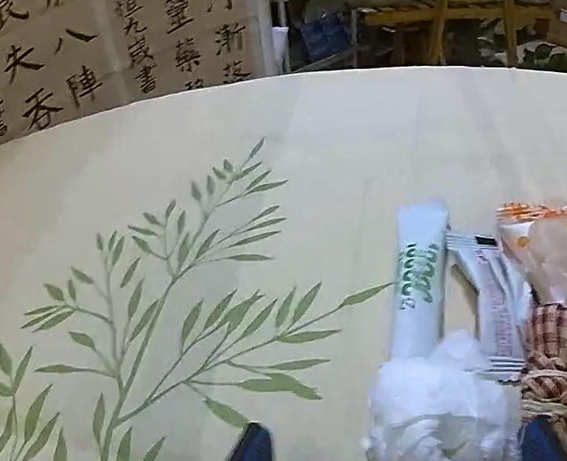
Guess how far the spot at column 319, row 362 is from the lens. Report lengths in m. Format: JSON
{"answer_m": 0.160}
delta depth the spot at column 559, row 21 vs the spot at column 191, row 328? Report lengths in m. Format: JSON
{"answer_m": 1.870}
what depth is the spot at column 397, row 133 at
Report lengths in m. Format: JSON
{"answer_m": 0.277}
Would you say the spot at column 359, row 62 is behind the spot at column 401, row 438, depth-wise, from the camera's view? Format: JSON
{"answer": true}
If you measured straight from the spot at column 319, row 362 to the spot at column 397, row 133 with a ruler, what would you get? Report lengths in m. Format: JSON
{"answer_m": 0.167}
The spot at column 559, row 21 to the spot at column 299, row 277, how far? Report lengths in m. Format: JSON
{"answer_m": 2.623}
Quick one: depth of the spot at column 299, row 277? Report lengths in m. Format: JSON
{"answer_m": 0.196}
